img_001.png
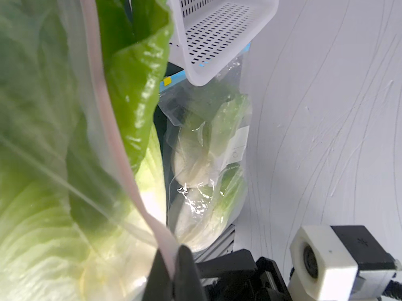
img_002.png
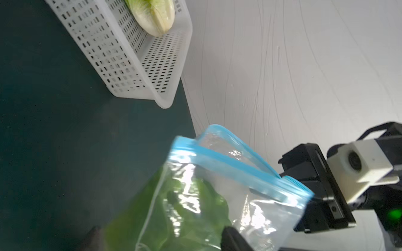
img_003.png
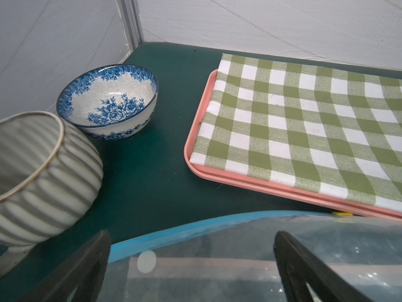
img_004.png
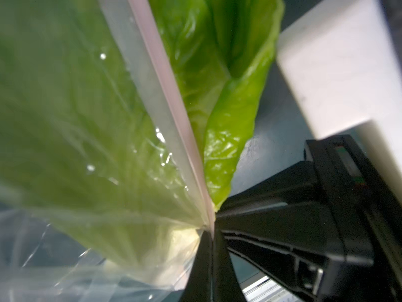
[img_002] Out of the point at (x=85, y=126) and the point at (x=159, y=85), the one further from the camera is the point at (x=159, y=85).
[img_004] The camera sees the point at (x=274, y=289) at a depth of 30.8 cm.
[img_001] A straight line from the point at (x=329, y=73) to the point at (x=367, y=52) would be 8.3 cm long.
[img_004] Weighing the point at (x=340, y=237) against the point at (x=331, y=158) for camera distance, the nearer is the point at (x=340, y=237).
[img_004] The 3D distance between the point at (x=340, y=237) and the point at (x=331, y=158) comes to 4.3 cm.
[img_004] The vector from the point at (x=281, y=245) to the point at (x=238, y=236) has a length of 2.5 cm.
